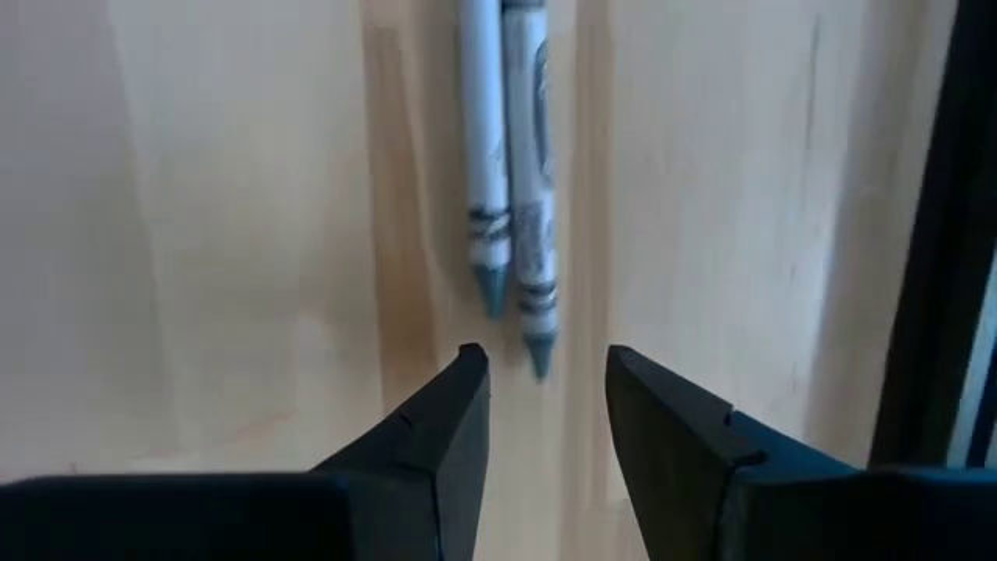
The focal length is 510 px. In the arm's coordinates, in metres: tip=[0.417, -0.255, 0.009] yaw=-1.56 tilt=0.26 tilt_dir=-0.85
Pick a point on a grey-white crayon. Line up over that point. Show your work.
Grey-white crayon: pixel (538, 259)
Spot straight below the gripper: (546, 355)
Error right in the image ~ -0.004 m
Error up in the image ~ 0.023 m
Image right, in the arm's axes = (cos(yaw), sin(yaw)) = (cos(-1.56), sin(-1.56)) = (0.011, -1.000)
Image up, in the arm's axes = (-sin(yaw), cos(yaw)) = (1.000, 0.011)
Move = error right * image right + error up * image up = -0.004 * (0.011, -1.000) + 0.023 * (1.000, 0.011) = (0.023, 0.004) m
Goal = tip + move = (0.417, -0.255) + (0.023, 0.004) = (0.440, -0.251) m
Length of the move = sqrt(0.023**2 + 0.004**2) = 0.023 m
Already lined up (within 0.02 m)? 0.023 >= 0.02, so no
